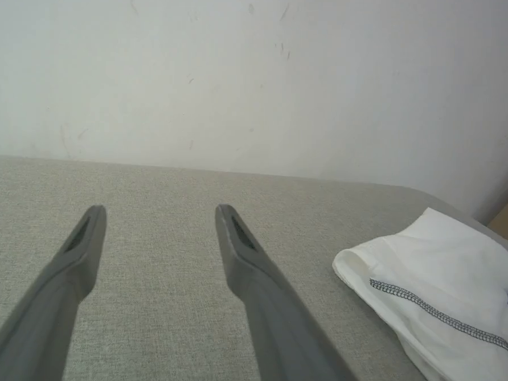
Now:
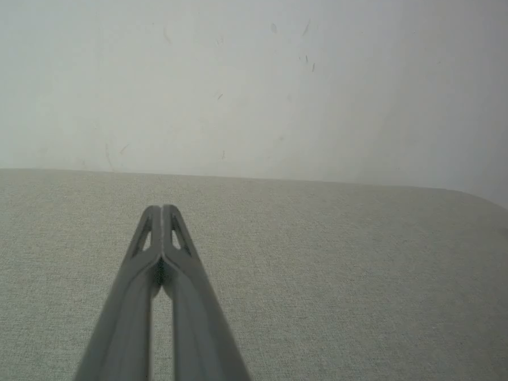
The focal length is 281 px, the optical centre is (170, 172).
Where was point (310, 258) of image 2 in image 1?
[288, 266]
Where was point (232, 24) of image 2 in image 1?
[207, 1]
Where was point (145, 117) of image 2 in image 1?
[107, 98]
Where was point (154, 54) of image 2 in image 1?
[119, 27]
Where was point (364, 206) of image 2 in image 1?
[335, 205]
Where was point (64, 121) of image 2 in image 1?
[10, 97]
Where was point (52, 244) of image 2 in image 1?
out of view
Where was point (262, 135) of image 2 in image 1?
[232, 125]
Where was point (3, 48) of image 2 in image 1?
out of view
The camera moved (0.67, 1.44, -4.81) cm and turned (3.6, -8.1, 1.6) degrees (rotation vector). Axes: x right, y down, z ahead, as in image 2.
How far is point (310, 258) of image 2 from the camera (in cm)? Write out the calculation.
Match in image 1: (288, 266)
Lens distortion: small
Corrected for the turn = (288, 266) rotated by (-3.6, 8.1, -1.6) degrees = (345, 290)
Disparity in x = 345 - 310 = 35 px
Pixels from centre = 345 - 170 = 175 px
Depth = (focal length × move right - pixels from centre × move ahead) / disparity = (281 × 0.67 - 175 × (-4.81)) / 35 = (188.27 - (-841.75)) / 35 = 1030.02 / 35 = 29.4 cm
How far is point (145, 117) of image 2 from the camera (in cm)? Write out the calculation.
Match in image 1: (107, 98)
Lens distortion: small
Corrected for the turn = (107, 98) rotated by (-3.6, 8.1, -1.6) degrees = (147, 119)
Disparity in x = 147 - 145 = 2 px, too small to triangulate
Estimated depth ≈ 59.7 cm
